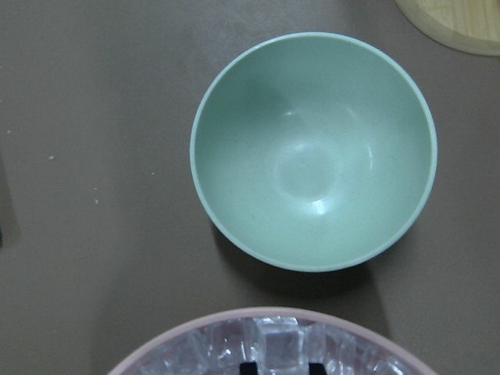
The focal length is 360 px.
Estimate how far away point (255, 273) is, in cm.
25.0
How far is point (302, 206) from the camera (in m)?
0.247
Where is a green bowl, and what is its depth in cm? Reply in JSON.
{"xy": [313, 150], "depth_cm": 25.2}
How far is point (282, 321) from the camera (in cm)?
16.0
